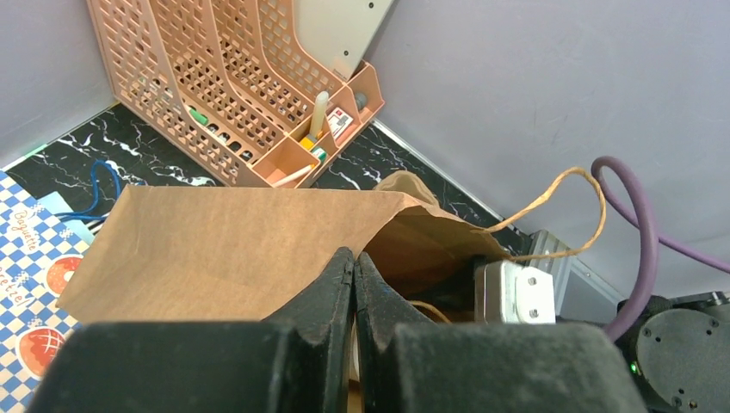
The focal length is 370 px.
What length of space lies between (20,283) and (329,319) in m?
0.488

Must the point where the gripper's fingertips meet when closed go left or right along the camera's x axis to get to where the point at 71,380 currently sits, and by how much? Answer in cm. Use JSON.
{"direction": "left", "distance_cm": 2.1}

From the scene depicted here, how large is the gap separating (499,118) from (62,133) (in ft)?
2.220

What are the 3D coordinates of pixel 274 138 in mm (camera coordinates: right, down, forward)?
(-129, -111, 572)

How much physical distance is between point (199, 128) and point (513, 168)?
549mm

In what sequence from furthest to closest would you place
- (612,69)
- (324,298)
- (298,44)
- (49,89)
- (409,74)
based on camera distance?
(409,74) → (298,44) → (612,69) → (49,89) → (324,298)

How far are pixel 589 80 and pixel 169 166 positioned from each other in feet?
2.074

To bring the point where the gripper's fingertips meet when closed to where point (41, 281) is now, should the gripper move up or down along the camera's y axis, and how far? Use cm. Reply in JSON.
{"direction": "down", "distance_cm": 6.1}

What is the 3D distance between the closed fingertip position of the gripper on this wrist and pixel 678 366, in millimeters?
198

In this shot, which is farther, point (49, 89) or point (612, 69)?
point (612, 69)

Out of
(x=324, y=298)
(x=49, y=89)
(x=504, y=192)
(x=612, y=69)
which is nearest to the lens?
(x=324, y=298)

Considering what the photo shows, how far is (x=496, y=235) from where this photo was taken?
740 mm

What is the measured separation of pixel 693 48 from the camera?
0.460 m

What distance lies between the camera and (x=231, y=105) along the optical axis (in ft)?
1.915

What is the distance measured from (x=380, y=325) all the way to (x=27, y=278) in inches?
19.59

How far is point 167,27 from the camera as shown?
0.530 metres

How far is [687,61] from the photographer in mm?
470

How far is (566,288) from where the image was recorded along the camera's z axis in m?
0.737

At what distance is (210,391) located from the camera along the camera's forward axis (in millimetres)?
29

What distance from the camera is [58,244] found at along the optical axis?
0.424m

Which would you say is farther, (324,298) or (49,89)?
(49,89)

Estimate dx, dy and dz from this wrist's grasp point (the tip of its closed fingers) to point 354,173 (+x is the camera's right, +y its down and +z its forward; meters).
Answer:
(-0.005, -0.084, 0.522)

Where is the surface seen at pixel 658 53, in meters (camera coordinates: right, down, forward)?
(0.391, -0.204, 0.479)

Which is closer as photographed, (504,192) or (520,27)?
(520,27)

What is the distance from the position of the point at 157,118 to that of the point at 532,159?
2.061ft

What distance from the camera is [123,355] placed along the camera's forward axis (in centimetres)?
3.1

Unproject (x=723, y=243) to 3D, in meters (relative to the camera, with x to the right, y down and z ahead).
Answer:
(0.608, 0.056, 0.612)
